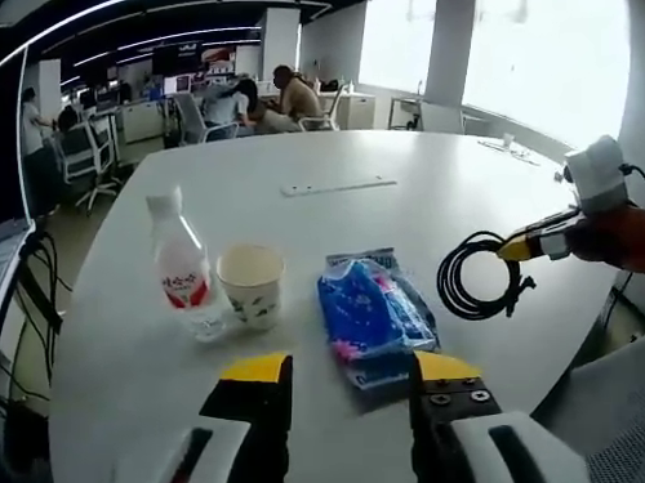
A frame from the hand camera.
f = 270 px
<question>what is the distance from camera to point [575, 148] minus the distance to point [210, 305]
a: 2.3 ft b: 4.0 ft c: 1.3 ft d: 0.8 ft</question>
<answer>b</answer>
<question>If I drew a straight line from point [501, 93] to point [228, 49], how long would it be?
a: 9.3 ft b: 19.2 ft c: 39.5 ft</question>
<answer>b</answer>
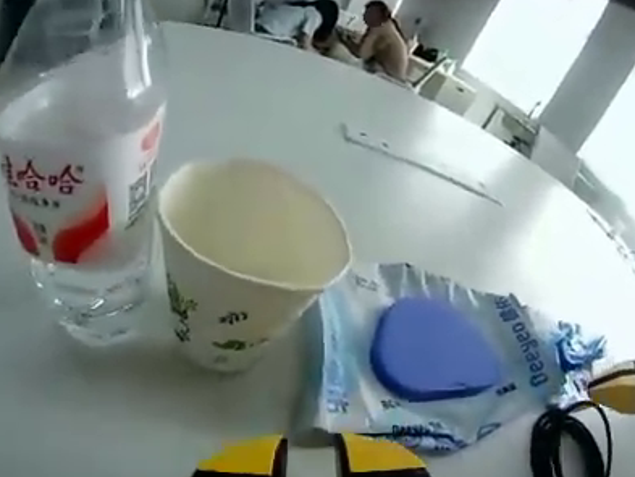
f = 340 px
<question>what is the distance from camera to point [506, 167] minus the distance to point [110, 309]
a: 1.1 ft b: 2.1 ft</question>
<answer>b</answer>
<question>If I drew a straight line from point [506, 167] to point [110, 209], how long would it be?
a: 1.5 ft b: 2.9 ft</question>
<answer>b</answer>
